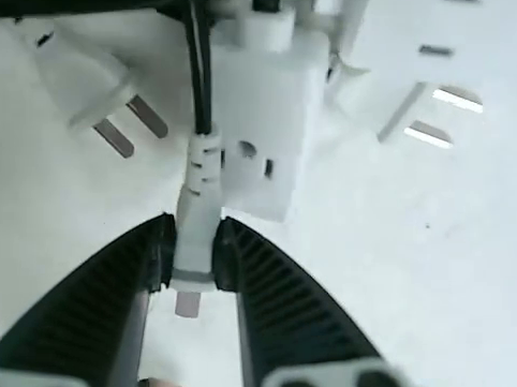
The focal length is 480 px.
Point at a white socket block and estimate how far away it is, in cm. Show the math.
Position in the image: (270, 62)
Endpoints: (216, 113), (318, 113)
Size in pixels = 318 - 216 = 102 px
Physical size ~ 2.4 cm
Depth = focal length * physical size / size in pixels = 480 * 2.4 / 102 = 11.3 cm
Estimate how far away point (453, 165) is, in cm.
14.2
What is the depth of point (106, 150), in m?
0.15
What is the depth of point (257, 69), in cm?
10.8
